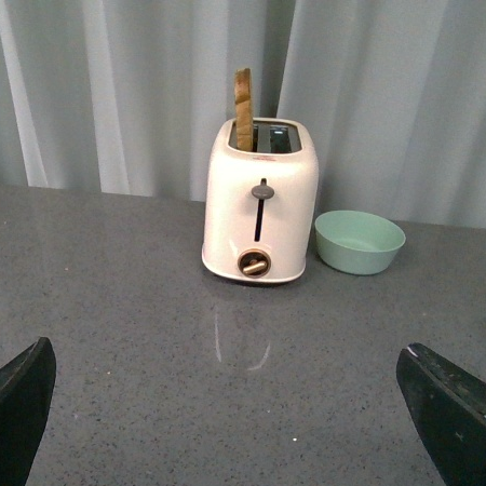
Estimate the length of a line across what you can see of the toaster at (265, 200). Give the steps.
Actual size: about 12.5 cm
Edge pixels: (206, 195), (315, 205)
Apparent size = sqrt((315 - 206)^2 + (205 - 195)^2) = 109 px
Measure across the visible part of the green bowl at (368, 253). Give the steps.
Actual size: about 11.5 cm
Edge pixels: (316, 243), (404, 243)
Apparent size = 404 - 316 = 88 px
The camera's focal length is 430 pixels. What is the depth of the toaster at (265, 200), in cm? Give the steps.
Distance from the camera = focal length * actual size / apparent size = 430 * 12.5 / 109 = 49.3 cm
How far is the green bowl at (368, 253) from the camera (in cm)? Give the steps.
Distance from the camera = focal length * actual size / apparent size = 430 * 11.5 / 88 = 56.2 cm
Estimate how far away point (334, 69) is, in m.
0.61
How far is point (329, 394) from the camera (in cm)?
40.1
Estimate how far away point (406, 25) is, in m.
0.56
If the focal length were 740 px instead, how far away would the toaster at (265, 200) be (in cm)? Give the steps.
Distance from the camera = focal length * actual size / apparent size = 740 * 12.5 / 109 = 84.9 cm
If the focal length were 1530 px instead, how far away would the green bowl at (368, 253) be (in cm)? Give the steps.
Distance from the camera = focal length * actual size / apparent size = 1530 * 11.5 / 88 = 199.9 cm
